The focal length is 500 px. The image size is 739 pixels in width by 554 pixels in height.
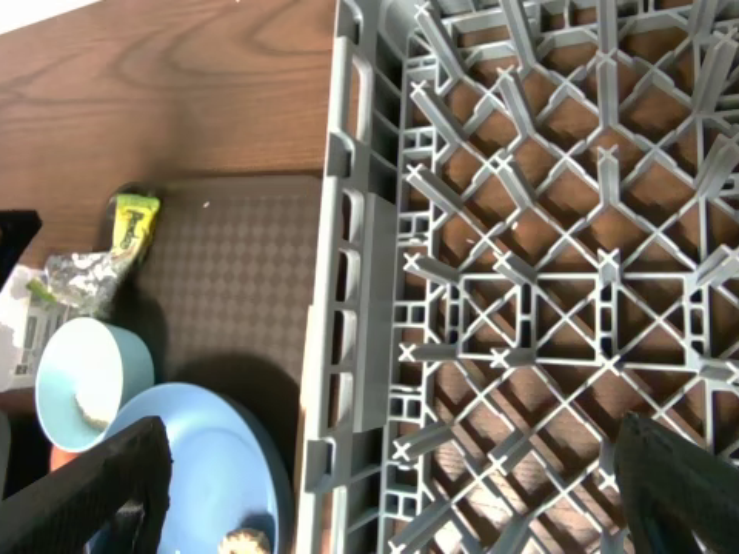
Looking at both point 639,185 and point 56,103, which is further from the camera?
point 56,103

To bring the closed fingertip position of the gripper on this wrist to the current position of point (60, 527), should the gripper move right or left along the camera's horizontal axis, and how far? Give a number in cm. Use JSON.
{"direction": "left", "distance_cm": 4.0}

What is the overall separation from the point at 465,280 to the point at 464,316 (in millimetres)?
25

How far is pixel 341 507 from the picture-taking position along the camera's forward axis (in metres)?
0.312

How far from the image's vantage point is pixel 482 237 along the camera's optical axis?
35.2 cm

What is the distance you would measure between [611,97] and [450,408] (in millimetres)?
226

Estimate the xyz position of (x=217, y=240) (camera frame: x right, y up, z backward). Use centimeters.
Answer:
(-14.1, 3.4, -47.6)

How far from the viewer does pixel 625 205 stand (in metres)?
0.308

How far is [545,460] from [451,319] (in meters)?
0.110

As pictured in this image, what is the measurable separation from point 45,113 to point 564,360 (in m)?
0.673

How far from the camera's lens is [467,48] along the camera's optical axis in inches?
14.82

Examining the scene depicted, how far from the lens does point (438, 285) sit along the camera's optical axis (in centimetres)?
36.0

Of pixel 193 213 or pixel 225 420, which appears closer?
pixel 225 420

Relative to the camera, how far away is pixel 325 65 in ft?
1.479

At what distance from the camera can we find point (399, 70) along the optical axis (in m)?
0.396

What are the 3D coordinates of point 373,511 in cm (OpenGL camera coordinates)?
(0.3, -16.3, -34.7)

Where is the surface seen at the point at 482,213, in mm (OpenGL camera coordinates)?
(83, 47, -361)

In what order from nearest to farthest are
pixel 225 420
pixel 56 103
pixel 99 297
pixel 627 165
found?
pixel 627 165 < pixel 225 420 < pixel 99 297 < pixel 56 103

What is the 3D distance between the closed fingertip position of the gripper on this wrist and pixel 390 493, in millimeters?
281

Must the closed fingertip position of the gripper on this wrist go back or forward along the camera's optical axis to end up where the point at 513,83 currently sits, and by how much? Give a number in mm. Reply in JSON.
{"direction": "forward", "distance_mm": 182}

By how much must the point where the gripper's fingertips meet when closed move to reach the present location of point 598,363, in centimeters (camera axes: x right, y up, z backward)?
(13.7, -2.0, -20.7)

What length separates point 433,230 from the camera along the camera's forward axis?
0.366 m

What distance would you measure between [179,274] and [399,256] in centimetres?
23.7

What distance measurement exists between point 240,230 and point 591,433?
333mm

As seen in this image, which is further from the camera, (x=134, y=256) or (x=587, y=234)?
(x=134, y=256)

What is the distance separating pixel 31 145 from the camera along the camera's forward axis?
0.644 metres

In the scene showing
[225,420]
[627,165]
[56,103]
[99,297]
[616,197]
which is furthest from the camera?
[56,103]
